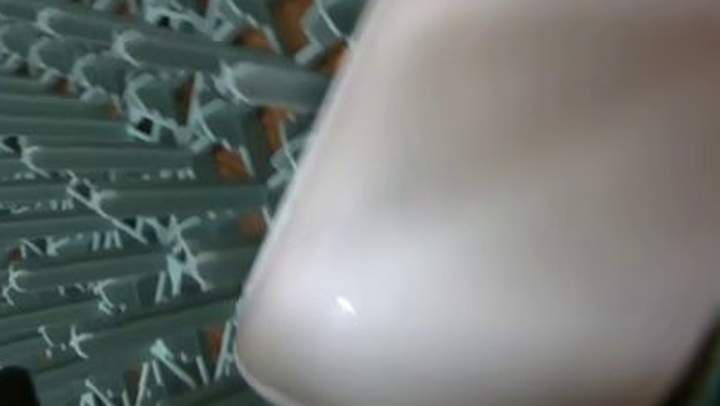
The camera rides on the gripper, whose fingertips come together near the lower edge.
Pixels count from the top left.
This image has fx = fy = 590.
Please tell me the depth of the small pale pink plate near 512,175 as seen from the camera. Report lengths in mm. 86 millimeters
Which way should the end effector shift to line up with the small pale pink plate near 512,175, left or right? right
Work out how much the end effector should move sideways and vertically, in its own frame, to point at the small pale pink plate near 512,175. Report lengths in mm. 32 millimeters right, 37 millimeters up
